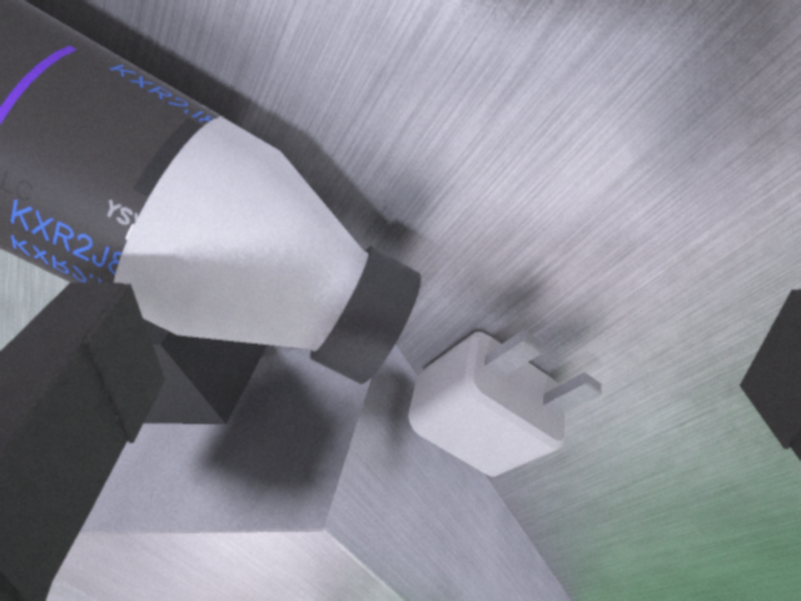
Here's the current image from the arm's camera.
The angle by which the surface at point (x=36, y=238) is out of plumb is 87°.
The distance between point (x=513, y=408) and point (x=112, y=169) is 108 millimetres.
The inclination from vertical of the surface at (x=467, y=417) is 90°.
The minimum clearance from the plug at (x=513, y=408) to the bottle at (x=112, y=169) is 25 millimetres.
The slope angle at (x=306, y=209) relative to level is 87°.
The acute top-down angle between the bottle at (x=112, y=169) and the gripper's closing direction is 28°.
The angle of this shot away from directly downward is 45°.
